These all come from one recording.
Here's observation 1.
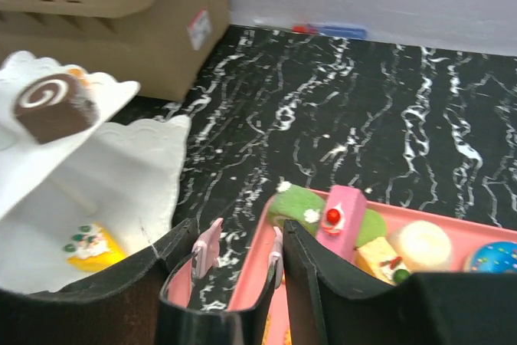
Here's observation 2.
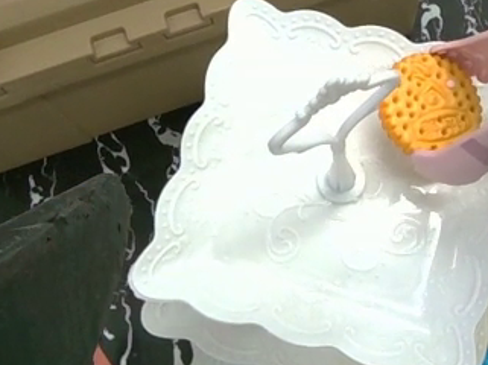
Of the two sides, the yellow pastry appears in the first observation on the left.
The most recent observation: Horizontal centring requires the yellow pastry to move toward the left.
